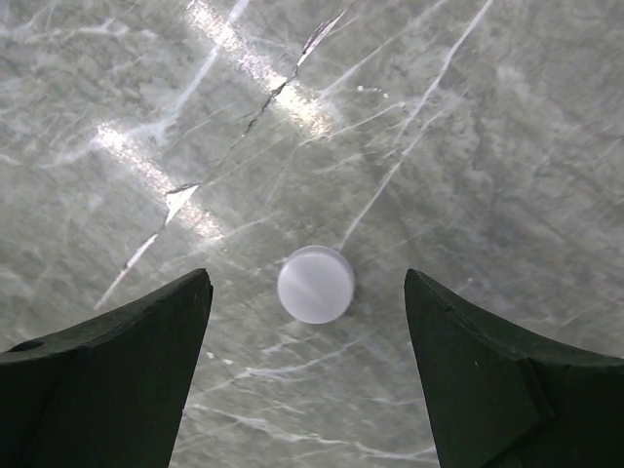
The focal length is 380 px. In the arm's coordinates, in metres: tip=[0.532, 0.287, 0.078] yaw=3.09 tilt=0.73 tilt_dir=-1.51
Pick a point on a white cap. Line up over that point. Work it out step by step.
White cap: at (317, 277)
Spot straight below the gripper: (318, 255)
Error right in the picture ≈ 0.000 m
Error up in the picture ≈ -0.012 m
Picture right, in the arm's axes = (cos(yaw), sin(yaw)) = (cos(3.09), sin(3.09)) = (-0.999, 0.052)
Picture up, in the arm's axes = (-sin(yaw), cos(yaw)) = (-0.052, -0.999)
Move = error right · picture right + error up · picture up = 0.000 · (-0.999, 0.052) + (-0.012) · (-0.052, -0.999) = (0.001, 0.012) m
Target = tip + move = (0.532, 0.287) + (0.001, 0.012) = (0.533, 0.299) m
Distance to move = √(0.001² + 0.012²) = 0.012 m
Lined up before the move (within 0.02 m)? 0.012 < 0.02, so yes
